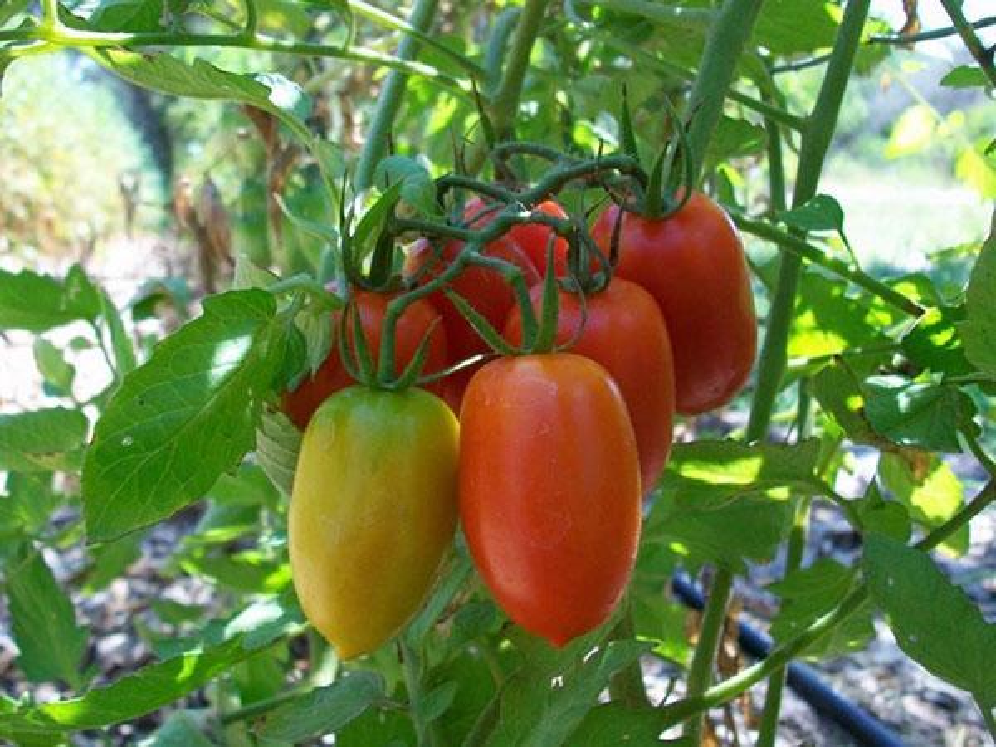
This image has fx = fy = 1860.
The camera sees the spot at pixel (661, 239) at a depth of 50.2 cm.
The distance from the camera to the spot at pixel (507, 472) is 44.1 cm.
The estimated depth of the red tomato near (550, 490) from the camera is 44.1 cm.
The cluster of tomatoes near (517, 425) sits 44.1 cm from the camera.
